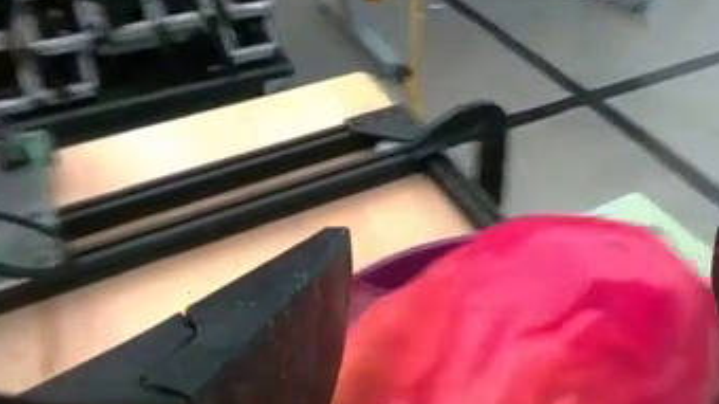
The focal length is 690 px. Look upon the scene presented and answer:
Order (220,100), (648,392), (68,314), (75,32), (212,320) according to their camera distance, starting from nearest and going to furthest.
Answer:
1. (212,320)
2. (648,392)
3. (68,314)
4. (75,32)
5. (220,100)

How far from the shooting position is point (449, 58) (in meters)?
2.489

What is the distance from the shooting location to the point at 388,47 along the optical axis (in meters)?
2.477

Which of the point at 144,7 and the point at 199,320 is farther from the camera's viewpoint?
the point at 144,7

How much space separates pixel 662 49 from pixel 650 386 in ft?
8.694

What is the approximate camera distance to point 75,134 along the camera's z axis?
6.813 feet

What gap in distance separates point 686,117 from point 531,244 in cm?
223.1

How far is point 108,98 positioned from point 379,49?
2.991ft

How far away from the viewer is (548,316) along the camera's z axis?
3.98 inches

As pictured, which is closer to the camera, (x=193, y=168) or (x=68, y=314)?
(x=68, y=314)

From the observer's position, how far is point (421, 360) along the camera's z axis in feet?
0.347

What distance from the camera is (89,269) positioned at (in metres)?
0.520

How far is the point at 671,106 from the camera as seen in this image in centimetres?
212.1

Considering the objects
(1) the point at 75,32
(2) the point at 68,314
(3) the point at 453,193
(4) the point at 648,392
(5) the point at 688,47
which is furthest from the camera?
(5) the point at 688,47

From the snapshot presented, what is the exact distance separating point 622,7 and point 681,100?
75.6 centimetres

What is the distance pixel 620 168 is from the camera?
6.243 ft

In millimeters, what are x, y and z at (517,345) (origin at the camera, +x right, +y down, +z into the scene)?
(23, 21, 100)

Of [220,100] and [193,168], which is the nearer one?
[193,168]

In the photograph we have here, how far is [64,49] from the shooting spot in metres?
2.011

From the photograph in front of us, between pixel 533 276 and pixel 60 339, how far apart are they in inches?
17.61

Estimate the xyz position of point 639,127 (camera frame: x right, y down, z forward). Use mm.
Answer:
(887, -231, 2052)

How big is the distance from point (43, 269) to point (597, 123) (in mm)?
1870

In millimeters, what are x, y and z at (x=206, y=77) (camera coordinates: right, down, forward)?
(-467, -393, 2199)
